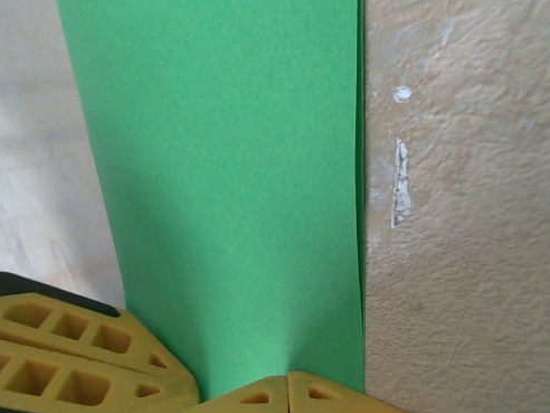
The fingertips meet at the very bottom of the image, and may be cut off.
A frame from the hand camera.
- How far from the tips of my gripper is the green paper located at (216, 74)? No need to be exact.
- 7 cm.
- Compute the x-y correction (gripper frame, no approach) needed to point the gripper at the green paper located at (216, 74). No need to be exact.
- 1 cm to the left, 6 cm up.
